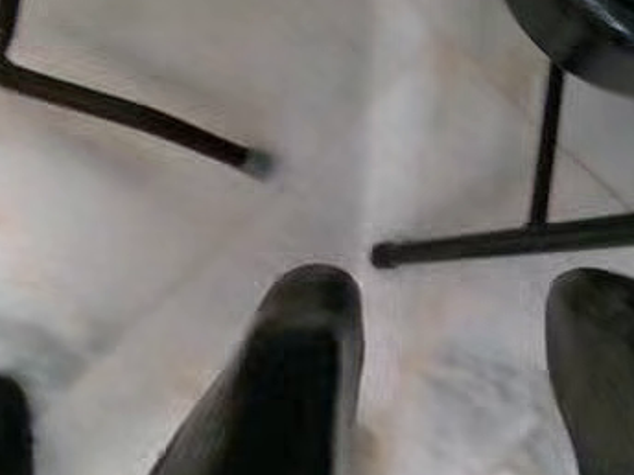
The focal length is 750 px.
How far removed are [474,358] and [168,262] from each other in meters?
0.294

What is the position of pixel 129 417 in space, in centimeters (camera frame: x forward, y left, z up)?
(66.3, 16.5, -15.9)

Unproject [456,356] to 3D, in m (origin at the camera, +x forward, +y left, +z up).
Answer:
(0.679, -0.128, -0.109)

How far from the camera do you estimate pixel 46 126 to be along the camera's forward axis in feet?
2.340

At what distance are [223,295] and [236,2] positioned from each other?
29.1 centimetres

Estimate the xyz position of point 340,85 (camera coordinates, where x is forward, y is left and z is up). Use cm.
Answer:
(72.4, -2.3, 14.7)

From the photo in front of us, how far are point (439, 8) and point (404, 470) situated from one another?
447 millimetres

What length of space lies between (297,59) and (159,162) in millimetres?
167

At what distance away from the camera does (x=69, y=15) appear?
736 millimetres

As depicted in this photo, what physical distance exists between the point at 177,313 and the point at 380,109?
27.2cm

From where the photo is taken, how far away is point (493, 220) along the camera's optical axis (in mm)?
704

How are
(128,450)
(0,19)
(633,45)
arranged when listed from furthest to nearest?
1. (128,450)
2. (0,19)
3. (633,45)

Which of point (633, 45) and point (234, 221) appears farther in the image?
point (234, 221)

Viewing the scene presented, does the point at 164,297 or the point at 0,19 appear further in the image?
the point at 164,297

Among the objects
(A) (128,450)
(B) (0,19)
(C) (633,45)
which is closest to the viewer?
(C) (633,45)

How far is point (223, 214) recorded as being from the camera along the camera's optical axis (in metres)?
0.698

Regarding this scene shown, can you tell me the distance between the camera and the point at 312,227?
2.287 ft

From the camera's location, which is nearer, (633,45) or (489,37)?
(633,45)

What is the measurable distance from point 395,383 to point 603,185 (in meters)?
0.285

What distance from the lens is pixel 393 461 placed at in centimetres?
66.4

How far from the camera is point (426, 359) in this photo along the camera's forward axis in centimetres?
67.9

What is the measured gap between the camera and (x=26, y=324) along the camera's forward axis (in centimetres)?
67.9

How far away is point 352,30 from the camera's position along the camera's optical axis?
0.736 m
